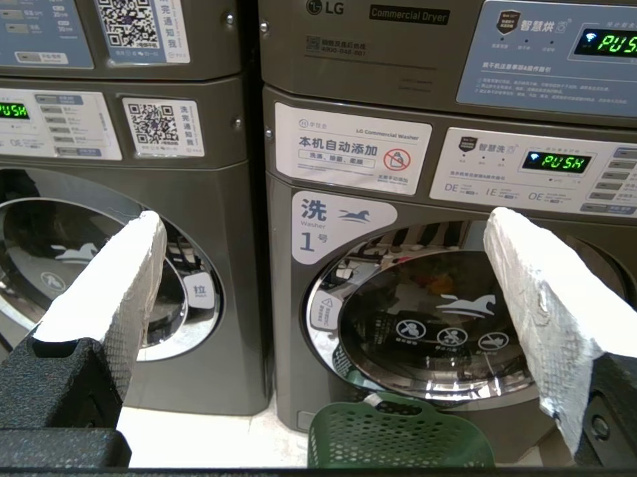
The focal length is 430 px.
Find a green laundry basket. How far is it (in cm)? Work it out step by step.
Location: (395, 434)
Endpoints: (308, 430), (482, 430)
Size in the image = 482 − 308 = 174 px
Actual size ≈ 36.7 cm
Distance = focal length × actual size ÷ size in the image = 430 × 36.7 ÷ 174 = 90.7 cm
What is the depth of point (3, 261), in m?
0.858
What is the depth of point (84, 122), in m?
0.590
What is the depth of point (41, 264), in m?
0.851
